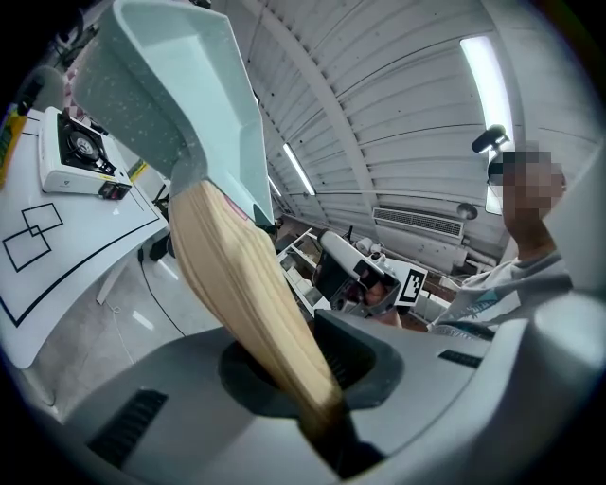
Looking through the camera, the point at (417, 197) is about 5.2 feet away.
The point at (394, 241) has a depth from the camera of 6.7 feet.
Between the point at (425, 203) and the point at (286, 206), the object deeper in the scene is the point at (286, 206).
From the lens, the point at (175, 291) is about 4.0 feet away.
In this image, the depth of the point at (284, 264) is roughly 8.6 feet.
